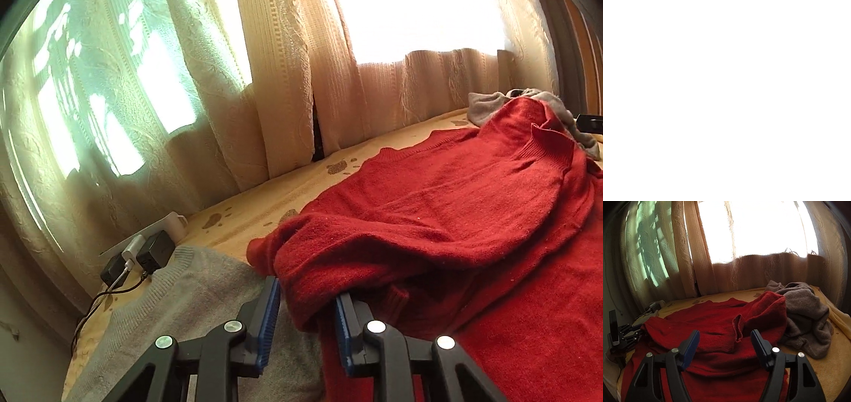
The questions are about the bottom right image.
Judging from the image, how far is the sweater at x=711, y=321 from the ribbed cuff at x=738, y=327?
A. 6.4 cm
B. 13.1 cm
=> B
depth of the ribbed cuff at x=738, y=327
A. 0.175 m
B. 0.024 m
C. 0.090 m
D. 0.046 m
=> A
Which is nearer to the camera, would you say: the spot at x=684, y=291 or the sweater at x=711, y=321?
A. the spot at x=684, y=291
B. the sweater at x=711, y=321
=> B
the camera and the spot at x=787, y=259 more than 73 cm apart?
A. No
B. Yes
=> A
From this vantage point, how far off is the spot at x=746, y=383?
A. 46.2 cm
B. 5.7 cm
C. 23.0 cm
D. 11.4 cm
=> D
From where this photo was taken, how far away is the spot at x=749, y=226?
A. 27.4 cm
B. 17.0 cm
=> A
